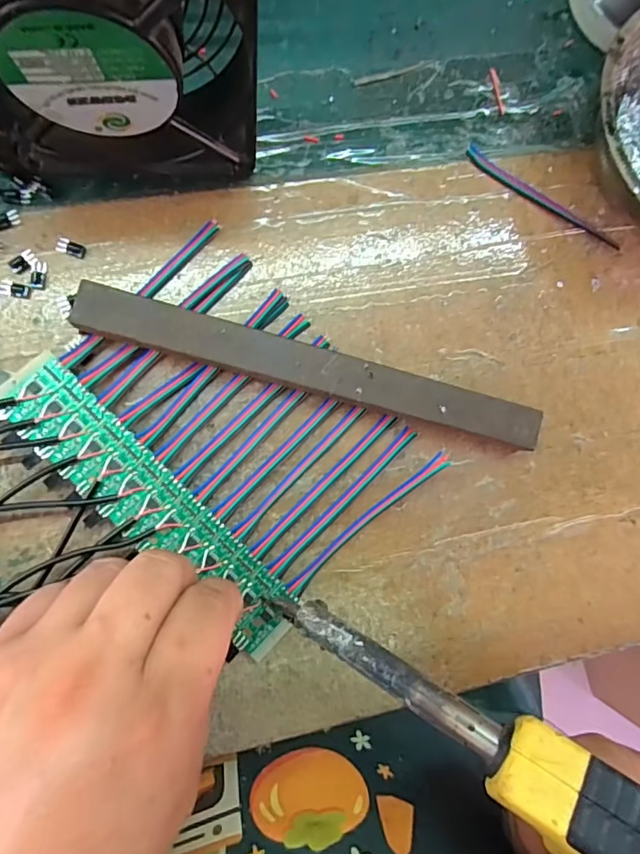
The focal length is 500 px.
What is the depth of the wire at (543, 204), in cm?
26.3
